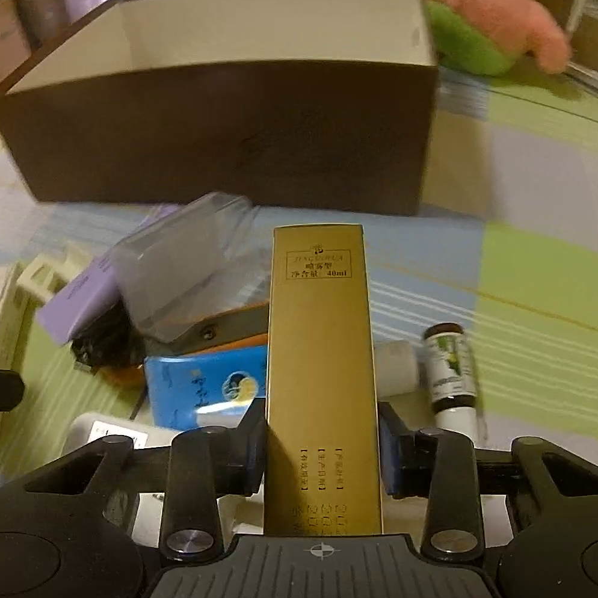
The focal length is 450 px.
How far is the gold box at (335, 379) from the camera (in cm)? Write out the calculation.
Physical size ≈ 3.1 cm
Opposite edges: (267, 381), (374, 379)
Size in pixels = √((374 - 267)² + (381 - 379)²) = 107 px
Depth = focal length × physical size / size in pixels = 450 × 3.1 / 107 = 13.0 cm
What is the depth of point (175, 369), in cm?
22.8
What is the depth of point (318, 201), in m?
0.316
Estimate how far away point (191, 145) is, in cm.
28.5
